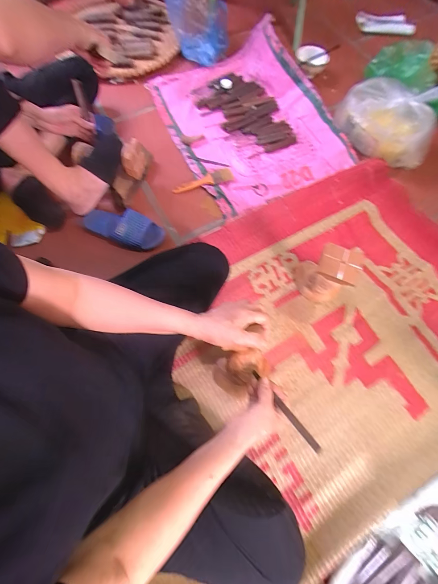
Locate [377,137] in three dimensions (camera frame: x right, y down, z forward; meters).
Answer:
(0.447, -0.436, 0.756)

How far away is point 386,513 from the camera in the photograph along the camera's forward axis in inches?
19.79

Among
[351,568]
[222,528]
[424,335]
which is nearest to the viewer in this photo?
[222,528]

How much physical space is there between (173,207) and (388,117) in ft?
2.046

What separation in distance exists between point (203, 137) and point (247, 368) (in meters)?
0.709

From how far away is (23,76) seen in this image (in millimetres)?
719

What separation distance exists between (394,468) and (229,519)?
0.365 metres

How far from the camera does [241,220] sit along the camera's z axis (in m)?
0.743

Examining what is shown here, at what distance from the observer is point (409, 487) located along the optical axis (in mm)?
524

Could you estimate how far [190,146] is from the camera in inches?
32.01

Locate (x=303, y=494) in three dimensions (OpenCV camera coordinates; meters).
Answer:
(0.169, 0.404, 0.532)

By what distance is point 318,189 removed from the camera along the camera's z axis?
770mm

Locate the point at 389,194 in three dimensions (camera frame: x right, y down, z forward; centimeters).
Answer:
(50.0, -28.7, 78.3)

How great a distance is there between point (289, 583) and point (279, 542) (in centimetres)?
5.3

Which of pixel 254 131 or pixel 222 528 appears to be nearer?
pixel 222 528

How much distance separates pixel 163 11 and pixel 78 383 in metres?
1.175

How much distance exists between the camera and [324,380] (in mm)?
612

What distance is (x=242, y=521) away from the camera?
0.404 m

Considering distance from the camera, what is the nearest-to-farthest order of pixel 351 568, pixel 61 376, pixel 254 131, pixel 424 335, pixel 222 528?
pixel 61 376, pixel 222 528, pixel 351 568, pixel 424 335, pixel 254 131

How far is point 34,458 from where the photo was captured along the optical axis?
0.200 m

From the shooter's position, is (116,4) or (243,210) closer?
(243,210)

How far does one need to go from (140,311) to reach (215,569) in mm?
403

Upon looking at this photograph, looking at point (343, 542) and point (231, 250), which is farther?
point (231, 250)
